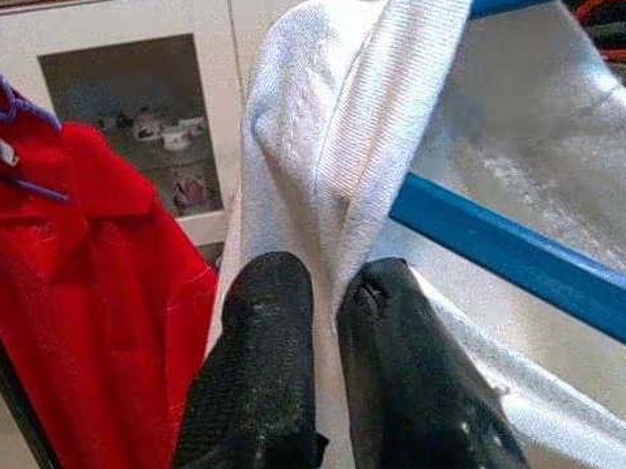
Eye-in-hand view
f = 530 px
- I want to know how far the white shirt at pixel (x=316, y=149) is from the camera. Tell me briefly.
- 0.095 m or so.
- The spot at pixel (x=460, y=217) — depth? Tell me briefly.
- Close to 0.090 m.
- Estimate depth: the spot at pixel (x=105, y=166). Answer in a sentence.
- It's about 0.397 m away.
